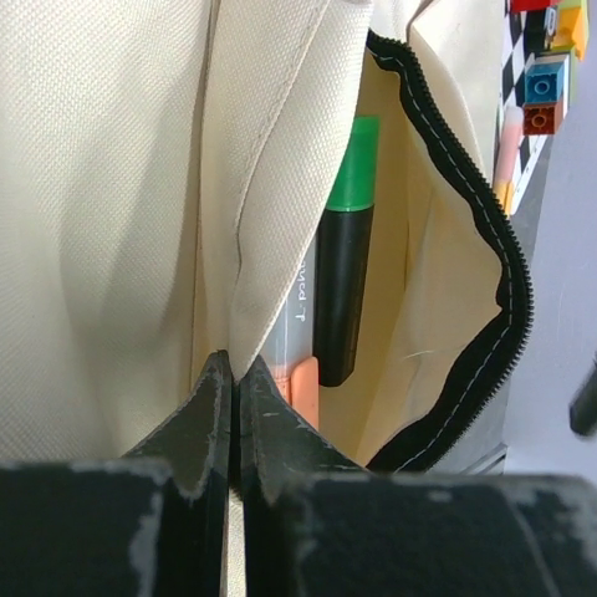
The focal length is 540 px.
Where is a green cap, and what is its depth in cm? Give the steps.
Location: (351, 198)
Edges: (347, 210), (377, 117)
Apparent size = √((377 - 347)² + (210 - 117)²) = 98 px
True size ≈ 3.4 cm
Distance = focal length · true size / apparent size = 540 · 3.4 / 98 = 18.7 cm
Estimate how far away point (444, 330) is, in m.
0.184
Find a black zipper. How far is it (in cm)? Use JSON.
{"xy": [486, 360], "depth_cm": 16.3}
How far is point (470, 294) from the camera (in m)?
0.178
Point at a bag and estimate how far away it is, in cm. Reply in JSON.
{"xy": [21, 174], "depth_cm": 10.8}
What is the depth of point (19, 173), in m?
0.108
